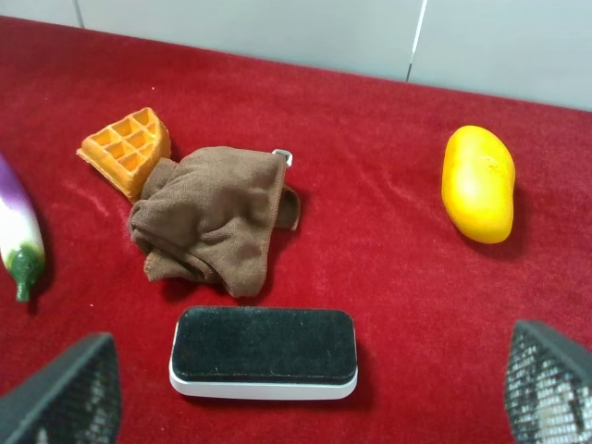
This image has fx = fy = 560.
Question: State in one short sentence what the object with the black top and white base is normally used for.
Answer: It looks like a board eraser, which is normally used for wiping marks off a whiteboard.

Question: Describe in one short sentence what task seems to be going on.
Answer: A robot or hand-held gripper seems to be getting ready to pick up one of the objects laid out on a red surface.

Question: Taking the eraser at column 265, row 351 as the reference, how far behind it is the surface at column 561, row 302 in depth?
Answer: 8.3cm

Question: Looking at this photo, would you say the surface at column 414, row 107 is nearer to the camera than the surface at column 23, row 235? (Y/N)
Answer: N

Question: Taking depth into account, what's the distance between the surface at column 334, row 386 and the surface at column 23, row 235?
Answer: 24.8cm

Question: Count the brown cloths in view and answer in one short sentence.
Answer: There is one brown cloth.

